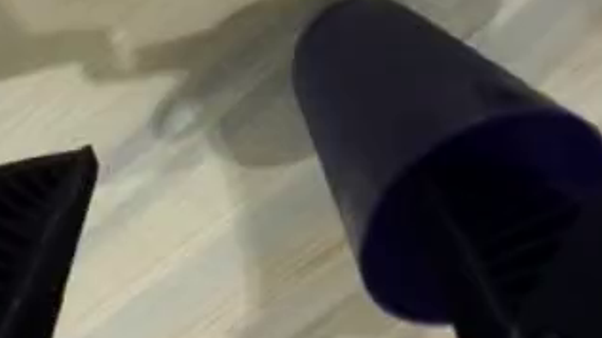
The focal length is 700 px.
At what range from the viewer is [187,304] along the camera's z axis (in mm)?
336

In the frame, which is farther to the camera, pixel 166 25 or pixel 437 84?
pixel 166 25

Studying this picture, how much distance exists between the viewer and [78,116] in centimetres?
25.9

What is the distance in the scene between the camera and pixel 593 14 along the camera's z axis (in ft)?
1.019

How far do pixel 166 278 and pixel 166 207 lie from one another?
41 mm

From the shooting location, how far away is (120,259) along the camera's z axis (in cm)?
30.6

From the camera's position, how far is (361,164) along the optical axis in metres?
0.192

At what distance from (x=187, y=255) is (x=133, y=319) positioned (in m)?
0.044

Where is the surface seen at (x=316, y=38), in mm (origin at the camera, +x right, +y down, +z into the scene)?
(5, -48, 255)

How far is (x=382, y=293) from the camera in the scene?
0.662 ft

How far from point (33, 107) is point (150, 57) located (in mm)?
47

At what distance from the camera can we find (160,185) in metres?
0.290

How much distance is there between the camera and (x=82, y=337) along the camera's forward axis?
0.326m

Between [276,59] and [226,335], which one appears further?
[226,335]

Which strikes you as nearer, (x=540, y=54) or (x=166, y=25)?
(x=166, y=25)

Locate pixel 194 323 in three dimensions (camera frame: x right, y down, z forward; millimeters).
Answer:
(-52, 75, 344)

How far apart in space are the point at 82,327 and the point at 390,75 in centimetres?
19.6

